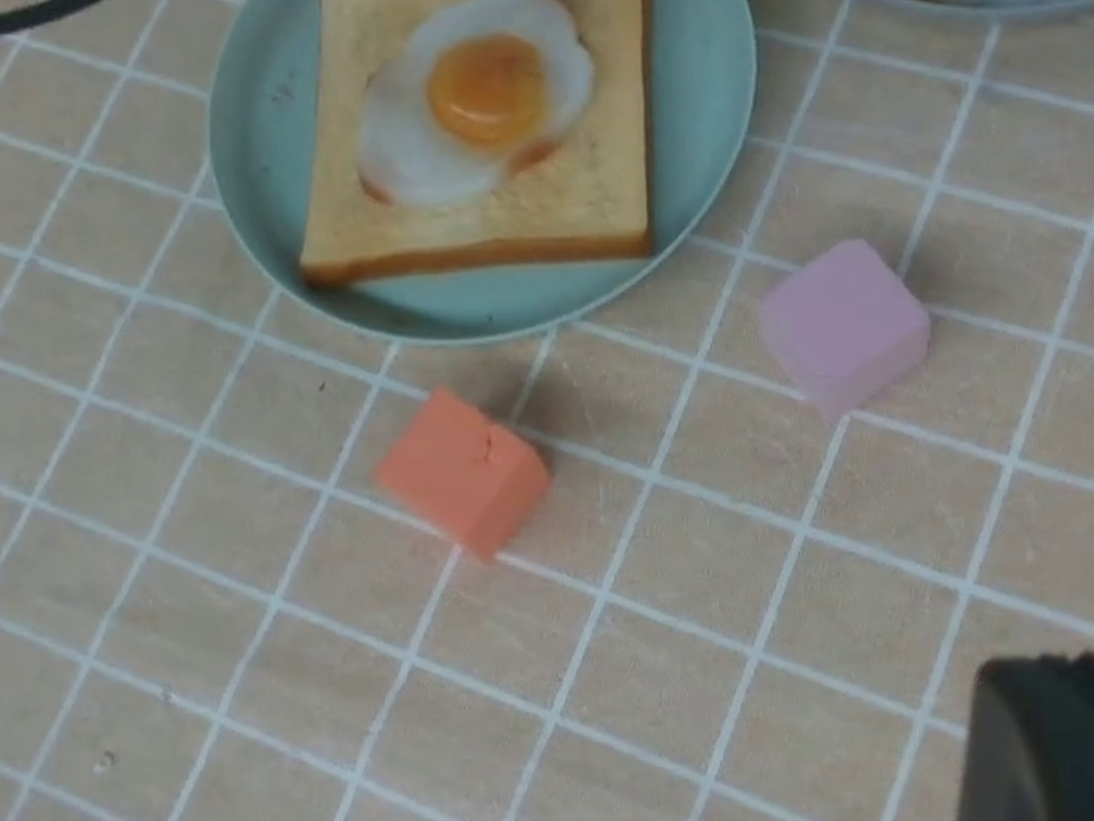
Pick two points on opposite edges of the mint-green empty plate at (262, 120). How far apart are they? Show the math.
True size ~ 19.1 cm
Edge pixels: (210, 146), (757, 47)
Size in the image = sqrt((757 - 210)**2 + (146 - 47)**2) = 556 px
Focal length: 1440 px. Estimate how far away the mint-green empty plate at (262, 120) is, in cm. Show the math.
Distance = focal length * true size / size in the image = 1440 * 19.1 / 556 = 49.5 cm
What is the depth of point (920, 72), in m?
0.486
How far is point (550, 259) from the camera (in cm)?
47.4
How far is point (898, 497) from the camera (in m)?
0.437
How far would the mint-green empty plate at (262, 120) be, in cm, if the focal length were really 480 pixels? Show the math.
Distance = focal length * true size / size in the image = 480 * 19.1 / 556 = 16.5 cm
